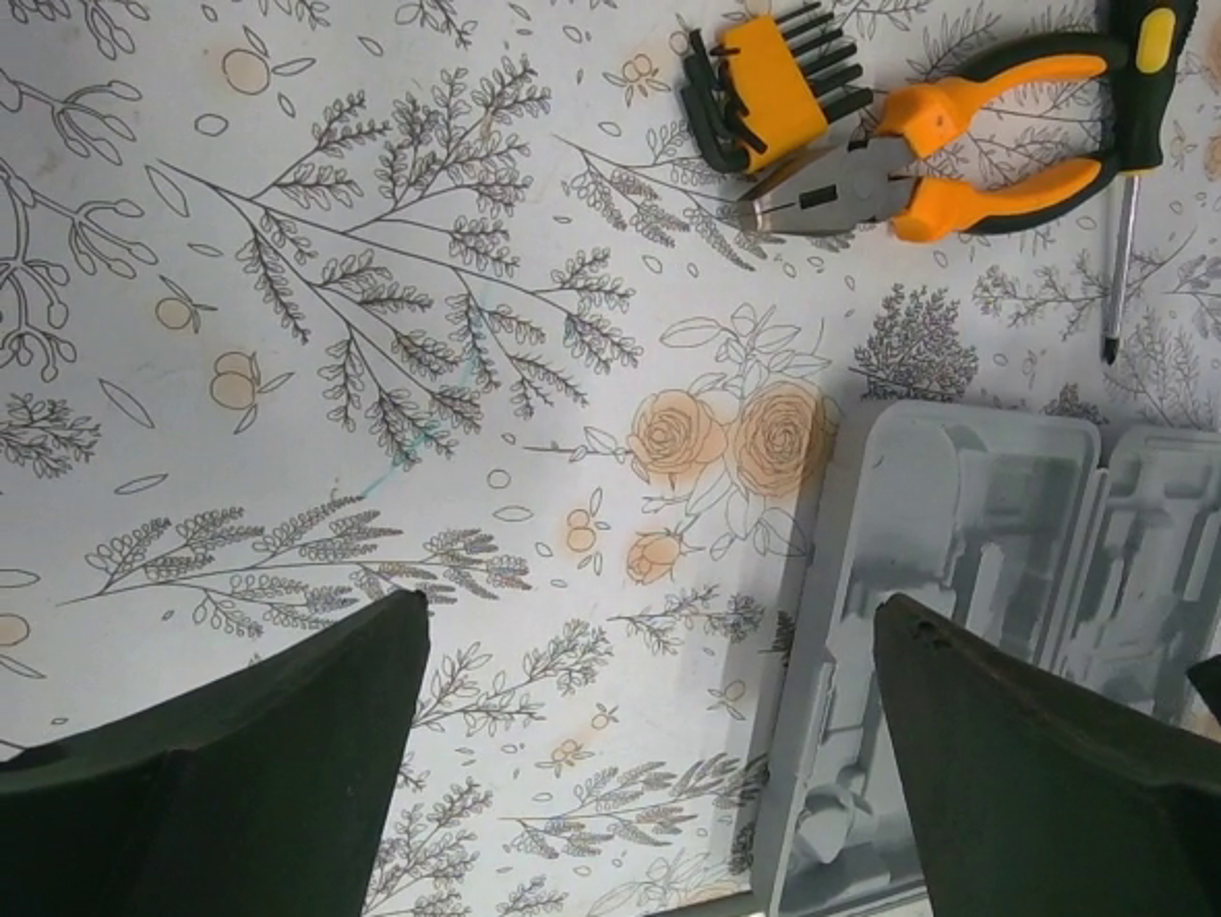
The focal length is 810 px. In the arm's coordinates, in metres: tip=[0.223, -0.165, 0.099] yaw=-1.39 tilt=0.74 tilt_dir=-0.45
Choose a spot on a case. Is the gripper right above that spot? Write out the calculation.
Case: pixel (1079, 557)
Going straight down, the gripper lands at: (499, 490)
Offset right in the picture ≈ 0.232 m
Offset up in the picture ≈ -0.055 m
Picture right, in the arm's axes = (cos(yaw), sin(yaw)) = (cos(-1.39), sin(-1.39)) = (0.180, -0.984)
Picture up, in the arm's axes = (-sin(yaw), cos(yaw)) = (0.984, 0.180)
Move = offset right * picture right + offset up * picture up = 0.232 * (0.180, -0.984) + (-0.055) * (0.984, 0.180) = (-0.012, -0.238) m
New position = tip + move = (0.223, -0.165) + (-0.012, -0.238) = (0.211, -0.403) m
Length of the move = sqrt((-0.012)^2 + (-0.238)^2) = 0.238 m
Lined up (within 0.02 m)? 0.238 >= 0.02, so no
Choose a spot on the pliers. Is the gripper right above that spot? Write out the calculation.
Pliers: pixel (824, 191)
Going straight down, the gripper lands at: (499, 490)
Offset right in the picture ≈ 0.094 m
Offset up in the picture ≈ 0.079 m
Picture right, in the arm's axes = (cos(yaw), sin(yaw)) = (cos(-1.39), sin(-1.39)) = (0.180, -0.984)
Picture up, in the arm's axes = (-sin(yaw), cos(yaw)) = (0.984, 0.180)
Move = offset right * picture right + offset up * picture up = 0.094 * (0.180, -0.984) + 0.079 * (0.984, 0.180) = (0.095, -0.078) m
New position = tip + move = (0.223, -0.165) + (0.095, -0.078) = (0.318, -0.243) m
Length of the move = sqrt(0.095^2 + (-0.078)^2) = 0.123 m
Lined up (within 0.02 m)? 0.123 >= 0.02, so no
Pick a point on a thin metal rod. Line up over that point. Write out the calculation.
Thin metal rod: pixel (1133, 181)
Going straight down, the gripper lands at: (499, 490)
Offset right in the picture ≈ 0.245 m
Offset up in the picture ≈ 0.090 m
Picture right, in the arm's axes = (cos(yaw), sin(yaw)) = (cos(-1.39), sin(-1.39)) = (0.180, -0.984)
Picture up, in the arm's axes = (-sin(yaw), cos(yaw)) = (0.984, 0.180)
Move = offset right * picture right + offset up * picture up = 0.245 * (0.180, -0.984) + 0.090 * (0.984, 0.180) = (0.133, -0.225) m
New position = tip + move = (0.223, -0.165) + (0.133, -0.225) = (0.356, -0.390) m
Length of the move = sqrt(0.133^2 + (-0.225)^2) = 0.261 m
Lined up before moving (within 0.02 m)? 0.261 >= 0.02, so no
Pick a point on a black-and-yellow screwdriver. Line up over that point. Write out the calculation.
Black-and-yellow screwdriver: pixel (1143, 77)
Going straight down, the gripper lands at: (499, 490)
Offset right in the picture ≈ 0.230 m
Offset up in the picture ≈ 0.123 m
Picture right, in the arm's axes = (cos(yaw), sin(yaw)) = (cos(-1.39), sin(-1.39)) = (0.180, -0.984)
Picture up, in the arm's axes = (-sin(yaw), cos(yaw)) = (0.984, 0.180)
Move = offset right * picture right + offset up * picture up = 0.230 * (0.180, -0.984) + 0.123 * (0.984, 0.180) = (0.162, -0.204) m
New position = tip + move = (0.223, -0.165) + (0.162, -0.204) = (0.385, -0.369) m
Length of the move = sqrt(0.162^2 + (-0.204)^2) = 0.260 m
Lined up before moving (within 0.02 m)? 0.260 >= 0.02, so no
